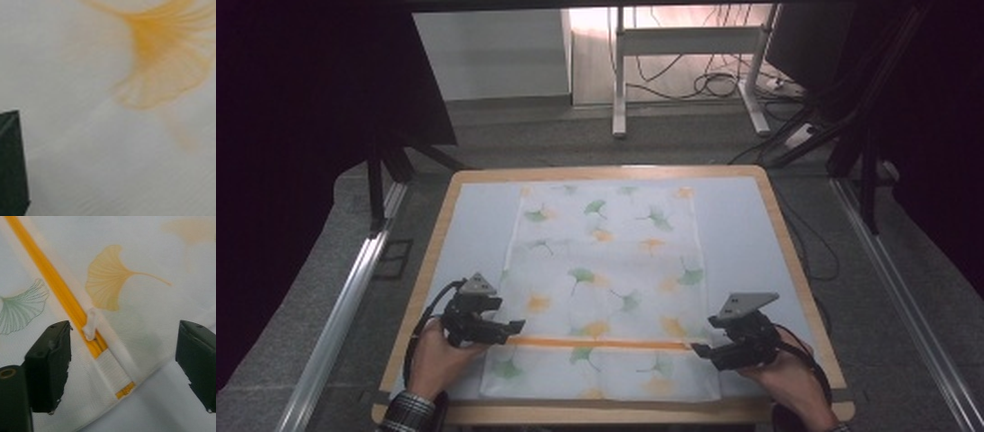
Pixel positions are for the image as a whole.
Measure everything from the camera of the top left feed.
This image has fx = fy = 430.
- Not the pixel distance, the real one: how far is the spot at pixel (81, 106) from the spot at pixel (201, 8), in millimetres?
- Close to 59 millimetres.
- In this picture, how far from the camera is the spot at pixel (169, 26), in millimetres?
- The depth is 155 millimetres.
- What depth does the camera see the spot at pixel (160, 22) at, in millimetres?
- Roughly 155 millimetres.
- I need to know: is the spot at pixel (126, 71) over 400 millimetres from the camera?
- No.
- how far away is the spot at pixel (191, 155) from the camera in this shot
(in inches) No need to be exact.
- It's roughly 5 inches from the lens.
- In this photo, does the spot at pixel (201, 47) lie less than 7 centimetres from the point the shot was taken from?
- No.
